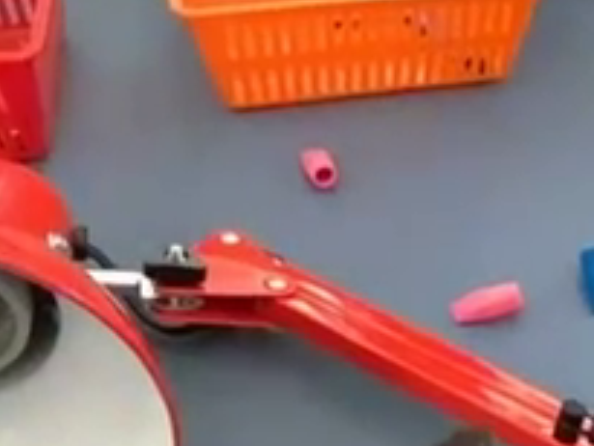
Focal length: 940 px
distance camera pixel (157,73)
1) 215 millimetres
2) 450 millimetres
2) 450 millimetres
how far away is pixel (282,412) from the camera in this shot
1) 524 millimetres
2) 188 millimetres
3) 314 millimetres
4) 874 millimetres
3) 314 millimetres
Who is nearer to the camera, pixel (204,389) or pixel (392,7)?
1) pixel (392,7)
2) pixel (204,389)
2) pixel (204,389)
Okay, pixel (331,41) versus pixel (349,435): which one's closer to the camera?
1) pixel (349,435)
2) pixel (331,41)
1) pixel (349,435)
